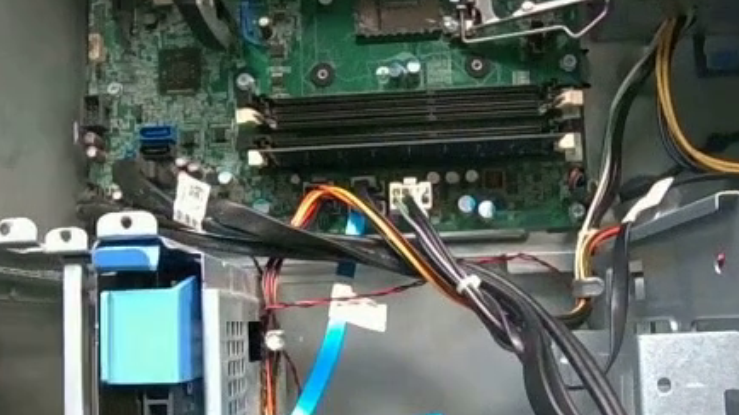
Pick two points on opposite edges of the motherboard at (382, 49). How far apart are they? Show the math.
True size ≈ 24.5 cm
Opposite edges: (90, 41), (583, 55)
Apparent size = √((583 − 90)² + (55 − 41)²) = 493 px
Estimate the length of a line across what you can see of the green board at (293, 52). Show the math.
True size ≈ 24.3 cm
Opposite edges: (91, 52), (581, 52)
Apparent size = 581 − 91 = 490 px
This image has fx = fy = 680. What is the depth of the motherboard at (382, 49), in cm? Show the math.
Depth = focal length × true size ÷ apparent size = 680 × 24.5 ÷ 493 = 33.8 cm
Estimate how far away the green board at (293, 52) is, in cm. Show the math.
Depth = focal length × true size ÷ apparent size = 680 × 24.3 ÷ 490 = 33.7 cm
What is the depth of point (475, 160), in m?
0.321
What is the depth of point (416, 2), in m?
0.332
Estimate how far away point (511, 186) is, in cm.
32.3
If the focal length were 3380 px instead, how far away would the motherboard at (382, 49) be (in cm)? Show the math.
Depth = focal length × true size ÷ apparent size = 3380 × 24.5 ÷ 493 = 168.0 cm
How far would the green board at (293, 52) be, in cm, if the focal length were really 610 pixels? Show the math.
Depth = focal length × true size ÷ apparent size = 610 × 24.3 ÷ 490 = 30.3 cm
